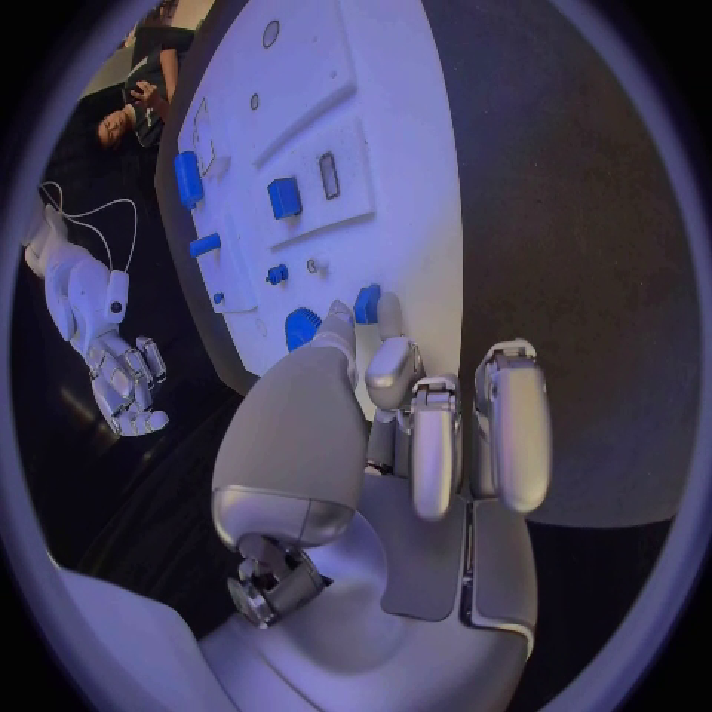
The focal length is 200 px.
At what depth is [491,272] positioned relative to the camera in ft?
0.327

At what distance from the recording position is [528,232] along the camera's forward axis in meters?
0.079

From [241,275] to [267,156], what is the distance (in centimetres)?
12.3

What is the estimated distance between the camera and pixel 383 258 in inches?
5.15

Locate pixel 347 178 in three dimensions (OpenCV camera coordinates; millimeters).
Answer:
(-8, -91, 109)

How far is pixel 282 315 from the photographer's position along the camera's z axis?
0.719 ft

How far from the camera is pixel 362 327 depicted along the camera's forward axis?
0.166 meters

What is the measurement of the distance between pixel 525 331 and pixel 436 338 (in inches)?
2.42

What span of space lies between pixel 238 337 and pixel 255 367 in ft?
0.175

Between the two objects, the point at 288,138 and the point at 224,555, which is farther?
the point at 224,555

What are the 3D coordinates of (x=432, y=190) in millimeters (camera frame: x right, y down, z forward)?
(41, -76, 96)

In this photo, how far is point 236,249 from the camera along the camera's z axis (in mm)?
203

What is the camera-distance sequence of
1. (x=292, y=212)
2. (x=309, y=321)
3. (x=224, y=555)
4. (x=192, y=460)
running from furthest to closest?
(x=192, y=460) > (x=224, y=555) > (x=309, y=321) > (x=292, y=212)

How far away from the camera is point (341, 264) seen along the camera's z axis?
14.9 cm

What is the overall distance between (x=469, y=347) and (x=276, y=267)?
0.175 meters

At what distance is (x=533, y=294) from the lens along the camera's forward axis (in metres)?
0.091

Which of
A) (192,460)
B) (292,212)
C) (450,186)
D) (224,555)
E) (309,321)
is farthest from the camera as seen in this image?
(192,460)

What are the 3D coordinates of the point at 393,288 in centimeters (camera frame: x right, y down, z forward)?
(2.4, -3.9, 13.7)

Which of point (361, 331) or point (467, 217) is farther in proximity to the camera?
point (361, 331)

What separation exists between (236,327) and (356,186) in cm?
28.5

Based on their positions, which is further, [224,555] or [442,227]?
[224,555]

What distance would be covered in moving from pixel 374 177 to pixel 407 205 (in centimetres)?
2.6

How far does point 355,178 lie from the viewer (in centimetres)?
10.7
